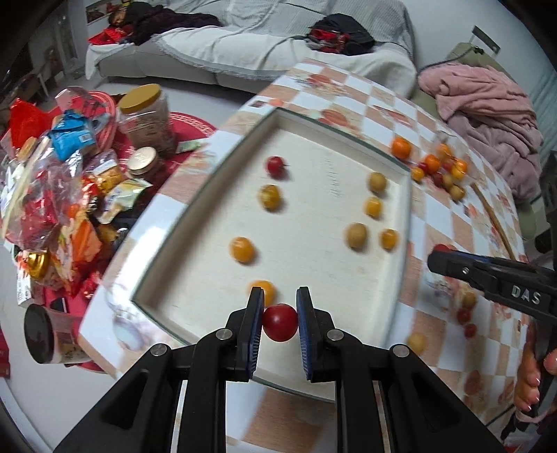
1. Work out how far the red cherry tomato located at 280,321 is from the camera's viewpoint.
Roughly 105 mm.
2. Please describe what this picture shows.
A black gripper holds a small red round item above a shallow tray containing several small round items, on a table with a checked cloth in a cluttered room.
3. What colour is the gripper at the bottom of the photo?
The gripper is black.
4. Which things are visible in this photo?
Gripper, tray, small round produce, checked tablecloth, jars, packets, sofa, hand
